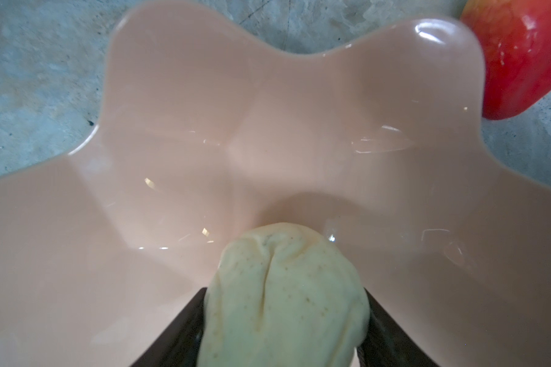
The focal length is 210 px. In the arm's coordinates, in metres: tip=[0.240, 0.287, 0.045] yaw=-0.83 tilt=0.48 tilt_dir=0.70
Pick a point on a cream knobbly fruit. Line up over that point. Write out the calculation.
Cream knobbly fruit: at (287, 310)
Where the gripper would land: (277, 264)
Error right in the image ≈ 0.002 m
Error up in the image ≈ 0.014 m, after correcting for the viewing angle (in raw pixels, the point is below the landing spot)
Image right, in the arm's axes = (cos(yaw), sin(yaw)) = (cos(-0.83), sin(-0.83)) = (0.675, -0.738)
Image up, in the arm's axes = (-sin(yaw), cos(yaw)) = (0.738, 0.675)
Move = error right * image right + error up * image up = 0.002 * (0.675, -0.738) + 0.014 * (0.738, 0.675) = (0.012, 0.008) m
New position = tip + move = (0.240, 0.287) + (0.012, 0.008) = (0.252, 0.295) m
Length of the move = sqrt(0.012^2 + 0.008^2) = 0.014 m
Lined up to begin with (within 0.02 m)? 0.014 < 0.02, so yes
